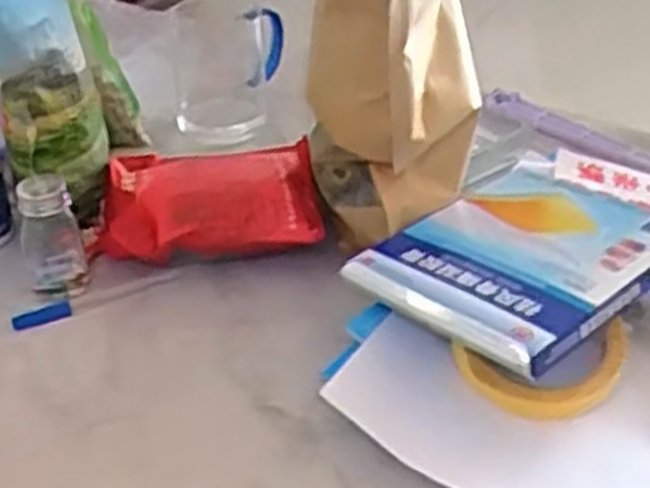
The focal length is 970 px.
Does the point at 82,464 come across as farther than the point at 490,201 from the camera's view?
No

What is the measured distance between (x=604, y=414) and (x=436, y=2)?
269 mm

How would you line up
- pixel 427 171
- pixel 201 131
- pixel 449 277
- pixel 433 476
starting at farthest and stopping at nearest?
pixel 201 131, pixel 427 171, pixel 449 277, pixel 433 476

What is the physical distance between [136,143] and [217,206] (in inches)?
8.16

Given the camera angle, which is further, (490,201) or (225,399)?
(490,201)

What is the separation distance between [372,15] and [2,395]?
12.70 inches

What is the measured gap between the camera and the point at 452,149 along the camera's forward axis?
2.068ft

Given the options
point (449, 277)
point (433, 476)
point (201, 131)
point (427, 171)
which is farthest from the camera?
point (201, 131)

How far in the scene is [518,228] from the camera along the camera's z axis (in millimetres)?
625

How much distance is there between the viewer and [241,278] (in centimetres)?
69.2

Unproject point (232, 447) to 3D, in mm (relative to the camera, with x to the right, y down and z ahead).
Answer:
(-53, 116, 557)

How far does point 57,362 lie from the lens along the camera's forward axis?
61.6cm

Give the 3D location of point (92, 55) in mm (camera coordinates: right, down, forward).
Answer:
(-217, -176, 898)

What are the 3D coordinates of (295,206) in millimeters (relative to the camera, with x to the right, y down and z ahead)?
(-21, -27, 684)

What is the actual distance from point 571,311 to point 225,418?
0.209 meters

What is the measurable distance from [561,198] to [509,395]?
0.166 metres

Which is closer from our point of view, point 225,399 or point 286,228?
point 225,399

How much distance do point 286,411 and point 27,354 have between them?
178mm

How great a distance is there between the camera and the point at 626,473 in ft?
1.655

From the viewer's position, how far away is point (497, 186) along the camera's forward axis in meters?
0.697

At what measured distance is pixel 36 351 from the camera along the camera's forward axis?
624mm

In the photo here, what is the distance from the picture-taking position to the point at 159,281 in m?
0.684

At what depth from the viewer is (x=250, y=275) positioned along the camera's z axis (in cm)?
69.3
